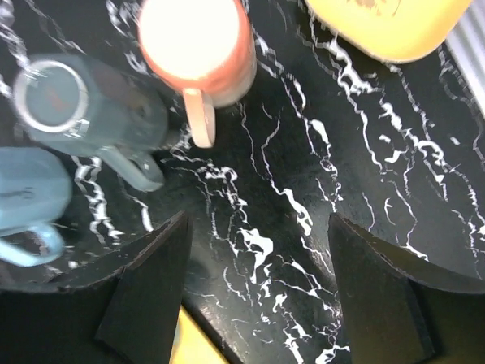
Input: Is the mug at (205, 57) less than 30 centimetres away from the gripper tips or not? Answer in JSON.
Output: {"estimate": true}
